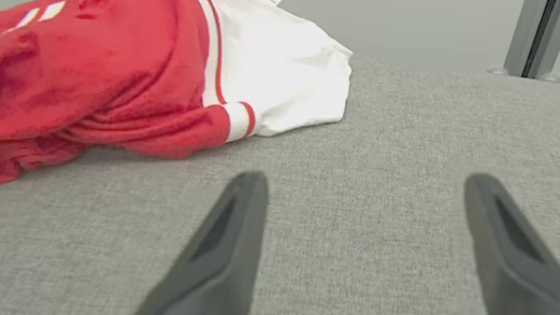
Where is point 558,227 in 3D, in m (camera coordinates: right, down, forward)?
(0.130, 0.033, 0.229)

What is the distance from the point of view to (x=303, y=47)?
1.106 feet

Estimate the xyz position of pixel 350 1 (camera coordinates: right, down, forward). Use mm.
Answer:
(89, -197, 661)

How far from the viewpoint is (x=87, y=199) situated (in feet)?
0.81

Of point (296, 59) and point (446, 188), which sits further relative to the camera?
point (296, 59)

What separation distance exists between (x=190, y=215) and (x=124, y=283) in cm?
4.1

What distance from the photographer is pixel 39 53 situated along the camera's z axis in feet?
0.79

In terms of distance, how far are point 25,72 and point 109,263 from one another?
3.53 inches

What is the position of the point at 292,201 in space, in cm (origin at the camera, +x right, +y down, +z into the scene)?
(0.6, 2.0, 24.5)

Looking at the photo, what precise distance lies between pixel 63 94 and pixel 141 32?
5.5cm

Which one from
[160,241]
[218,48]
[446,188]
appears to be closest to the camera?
[160,241]

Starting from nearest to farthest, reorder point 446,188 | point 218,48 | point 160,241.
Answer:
point 160,241, point 446,188, point 218,48

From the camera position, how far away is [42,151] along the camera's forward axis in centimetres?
25.4

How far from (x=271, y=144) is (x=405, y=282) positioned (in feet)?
0.36

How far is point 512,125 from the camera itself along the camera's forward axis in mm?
306

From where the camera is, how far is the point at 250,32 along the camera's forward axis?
1.090 feet

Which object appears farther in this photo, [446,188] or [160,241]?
[446,188]

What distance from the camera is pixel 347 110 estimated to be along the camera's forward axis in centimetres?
31.6

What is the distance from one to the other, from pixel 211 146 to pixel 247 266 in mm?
184

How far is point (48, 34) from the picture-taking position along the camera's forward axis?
0.24m

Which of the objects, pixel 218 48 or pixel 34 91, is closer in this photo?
pixel 34 91

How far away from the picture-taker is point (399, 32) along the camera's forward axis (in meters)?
0.67

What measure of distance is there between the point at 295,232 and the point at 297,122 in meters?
0.08
